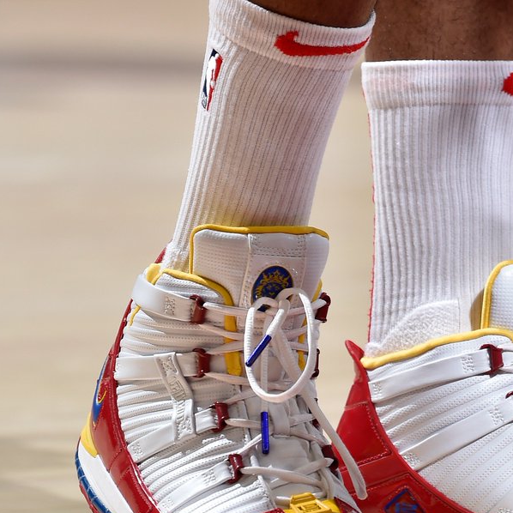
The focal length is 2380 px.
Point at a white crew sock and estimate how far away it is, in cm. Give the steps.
Pixel: (445, 187)
Endpoints: (416, 344), (470, 62)
Span in the image = sqrt((470 - 416)^2 + (344 - 62)^2) = 287 px
Physical span ≈ 18.2 cm
Distance = focal length * physical span / span in the image = 2380 * 18.2 / 287 = 150.9 cm
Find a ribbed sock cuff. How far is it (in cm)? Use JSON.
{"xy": [454, 82], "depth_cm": 150.4}
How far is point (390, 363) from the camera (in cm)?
148.3
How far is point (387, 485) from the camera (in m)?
1.476
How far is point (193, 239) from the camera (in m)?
1.360
